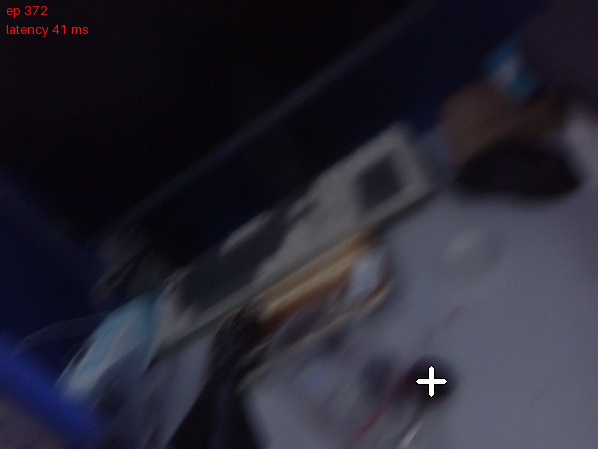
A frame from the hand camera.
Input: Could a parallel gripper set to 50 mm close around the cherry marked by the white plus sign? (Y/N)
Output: Y
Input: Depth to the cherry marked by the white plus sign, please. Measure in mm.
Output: 335 mm
